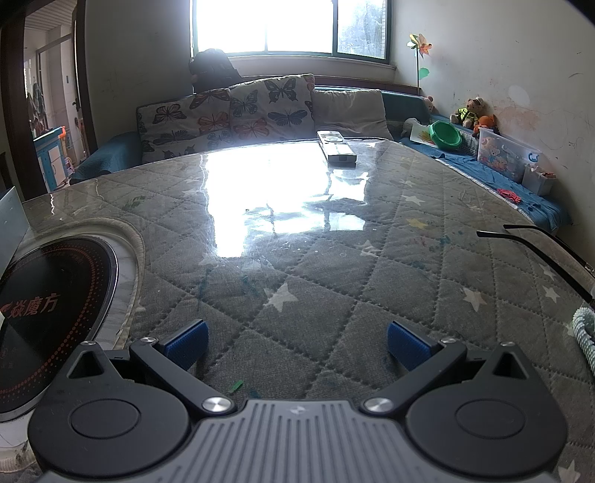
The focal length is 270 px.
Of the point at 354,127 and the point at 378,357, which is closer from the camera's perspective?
the point at 378,357

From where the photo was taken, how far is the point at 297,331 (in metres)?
0.158

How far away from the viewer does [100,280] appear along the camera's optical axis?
0.196 m

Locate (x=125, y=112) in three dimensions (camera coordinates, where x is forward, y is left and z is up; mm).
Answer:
(1394, 1153, 947)

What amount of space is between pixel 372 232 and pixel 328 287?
0.278 feet

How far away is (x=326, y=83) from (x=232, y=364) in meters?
2.569

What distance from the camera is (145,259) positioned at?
21.3 centimetres

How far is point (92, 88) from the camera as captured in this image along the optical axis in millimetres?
1225

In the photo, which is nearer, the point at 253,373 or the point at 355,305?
the point at 253,373

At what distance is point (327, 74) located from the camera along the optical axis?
232.5cm

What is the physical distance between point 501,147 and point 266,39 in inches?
88.62

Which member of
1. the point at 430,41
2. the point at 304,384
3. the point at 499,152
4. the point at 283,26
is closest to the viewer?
the point at 304,384

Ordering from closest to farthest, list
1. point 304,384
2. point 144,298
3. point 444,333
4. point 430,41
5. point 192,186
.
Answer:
point 304,384 < point 444,333 < point 144,298 < point 192,186 < point 430,41

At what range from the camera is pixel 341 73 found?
7.724ft

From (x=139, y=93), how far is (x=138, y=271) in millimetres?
1828

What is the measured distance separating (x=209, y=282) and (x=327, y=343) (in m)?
0.095

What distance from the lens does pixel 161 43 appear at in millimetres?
1245

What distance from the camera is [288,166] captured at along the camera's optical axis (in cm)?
38.5

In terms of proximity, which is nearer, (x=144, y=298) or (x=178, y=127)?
(x=144, y=298)

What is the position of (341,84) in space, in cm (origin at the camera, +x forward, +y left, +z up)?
(218.0, -40.6, 156.8)

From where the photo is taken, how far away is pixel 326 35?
7.159ft

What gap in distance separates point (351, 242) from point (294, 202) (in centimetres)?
9.0

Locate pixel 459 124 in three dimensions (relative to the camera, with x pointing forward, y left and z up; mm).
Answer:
(1827, -1341, 1080)
